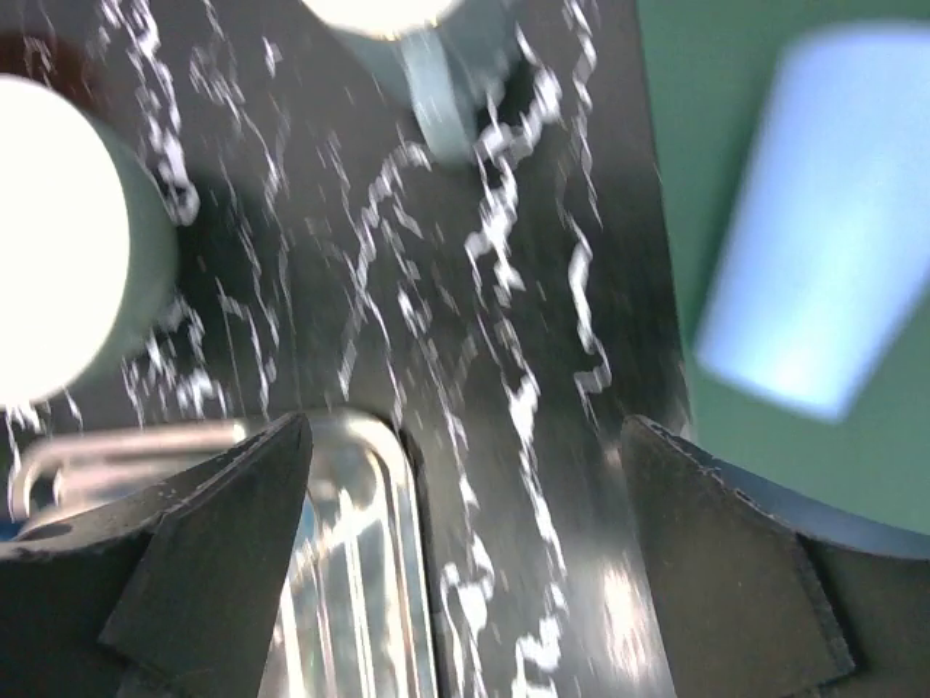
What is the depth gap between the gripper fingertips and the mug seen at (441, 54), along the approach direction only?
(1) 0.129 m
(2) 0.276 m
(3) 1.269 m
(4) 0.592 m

1

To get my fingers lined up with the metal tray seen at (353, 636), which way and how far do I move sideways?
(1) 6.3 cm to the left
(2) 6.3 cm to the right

1

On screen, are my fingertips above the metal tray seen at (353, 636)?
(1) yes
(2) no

1

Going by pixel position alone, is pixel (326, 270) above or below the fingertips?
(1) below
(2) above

2

